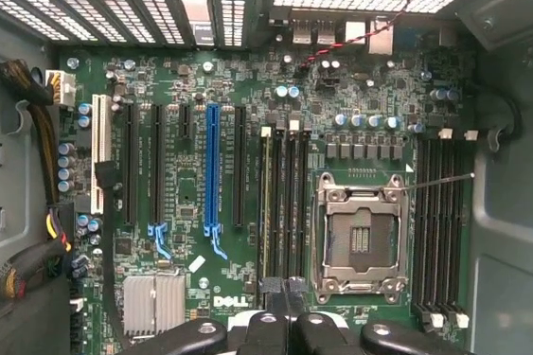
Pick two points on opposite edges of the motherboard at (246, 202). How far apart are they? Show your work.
Physical size ≈ 30.6 cm
Edges: (75, 205), (468, 200)
Size in the image = √((468 − 75)² + (205 − 200)²) = 393 px
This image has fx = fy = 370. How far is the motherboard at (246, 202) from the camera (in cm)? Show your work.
Depth = focal length × physical size / size in the image = 370 × 30.6 / 393 = 28.8 cm
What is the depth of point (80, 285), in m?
0.282
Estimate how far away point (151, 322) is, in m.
0.277
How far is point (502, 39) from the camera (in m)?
0.230
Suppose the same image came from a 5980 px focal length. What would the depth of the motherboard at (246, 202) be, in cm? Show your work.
Depth = focal length × physical size / size in the image = 5980 × 30.6 / 393 = 465.6 cm
